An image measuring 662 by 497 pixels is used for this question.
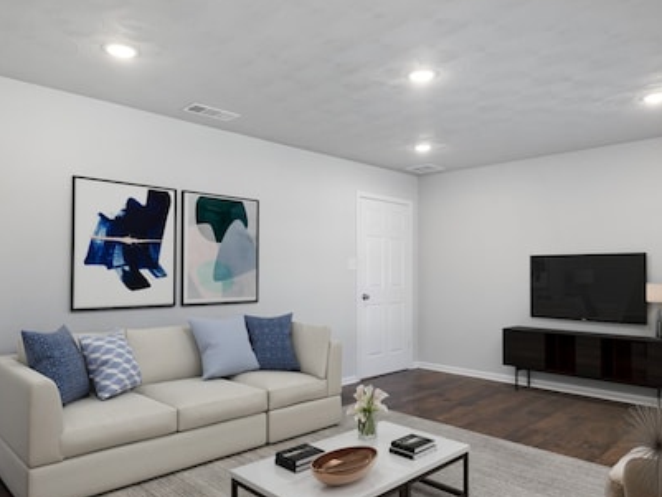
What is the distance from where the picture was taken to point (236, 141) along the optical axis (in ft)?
15.9

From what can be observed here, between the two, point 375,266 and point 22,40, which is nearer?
point 22,40

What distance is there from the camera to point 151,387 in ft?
11.8

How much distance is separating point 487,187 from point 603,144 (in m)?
1.32

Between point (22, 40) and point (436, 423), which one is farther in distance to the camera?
point (436, 423)

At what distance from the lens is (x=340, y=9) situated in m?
2.59

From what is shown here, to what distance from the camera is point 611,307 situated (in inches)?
202

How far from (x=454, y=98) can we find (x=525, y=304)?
2907mm

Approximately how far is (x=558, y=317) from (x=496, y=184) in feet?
5.53

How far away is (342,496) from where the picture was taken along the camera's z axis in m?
2.18

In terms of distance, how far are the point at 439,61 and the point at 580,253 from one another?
3.19 meters

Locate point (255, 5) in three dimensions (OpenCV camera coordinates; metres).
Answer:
(-0.37, -1.19, 2.57)

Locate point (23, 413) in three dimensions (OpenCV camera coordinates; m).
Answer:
(-1.62, 0.87, 2.67)

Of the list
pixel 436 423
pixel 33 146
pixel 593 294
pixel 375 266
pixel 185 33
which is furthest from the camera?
pixel 375 266

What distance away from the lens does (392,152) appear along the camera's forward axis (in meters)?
5.55

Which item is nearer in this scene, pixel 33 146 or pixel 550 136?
pixel 33 146

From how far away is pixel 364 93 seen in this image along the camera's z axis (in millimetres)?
3768

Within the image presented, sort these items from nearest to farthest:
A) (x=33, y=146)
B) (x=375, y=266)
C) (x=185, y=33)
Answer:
(x=185, y=33) < (x=33, y=146) < (x=375, y=266)

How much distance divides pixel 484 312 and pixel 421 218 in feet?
4.86

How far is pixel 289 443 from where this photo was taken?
149 inches

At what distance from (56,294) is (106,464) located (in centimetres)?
137

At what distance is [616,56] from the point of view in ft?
10.2

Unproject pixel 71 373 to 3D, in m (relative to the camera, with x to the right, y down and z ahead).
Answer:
(-1.59, 0.77, 3.12)
